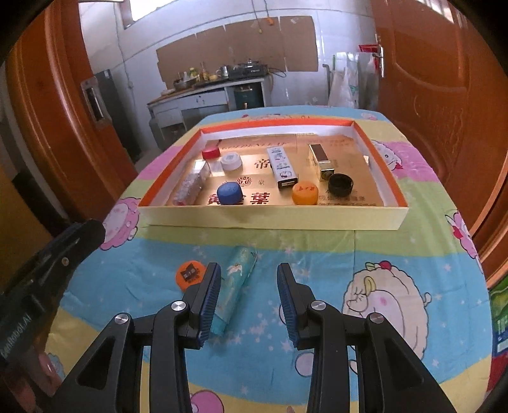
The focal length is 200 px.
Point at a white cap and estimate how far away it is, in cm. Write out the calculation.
Location: (231, 162)
Opposite edges: (221, 163), (241, 159)
Size in pixels = √((241 - 221)² + (163 - 159)²) = 20 px
Physical size ≈ 2.8 cm
Depth = focal length × physical size / size in pixels = 200 × 2.8 / 20 = 28.0 cm
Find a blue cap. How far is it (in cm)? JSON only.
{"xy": [229, 193], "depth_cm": 22.4}
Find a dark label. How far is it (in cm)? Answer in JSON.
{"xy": [190, 274], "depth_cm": 16.0}
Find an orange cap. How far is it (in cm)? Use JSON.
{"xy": [305, 194], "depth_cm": 20.2}
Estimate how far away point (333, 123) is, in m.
0.299
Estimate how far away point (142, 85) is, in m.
1.835
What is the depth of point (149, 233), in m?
0.218
